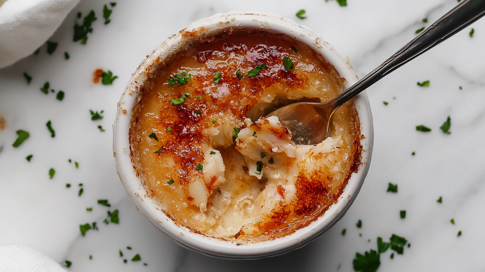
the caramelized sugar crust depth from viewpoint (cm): 22.5
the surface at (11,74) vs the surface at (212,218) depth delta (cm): 4.5
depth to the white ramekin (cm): 21.8
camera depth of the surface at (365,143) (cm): 22.0
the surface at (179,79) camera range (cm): 22.5
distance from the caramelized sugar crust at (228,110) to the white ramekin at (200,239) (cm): 4.9
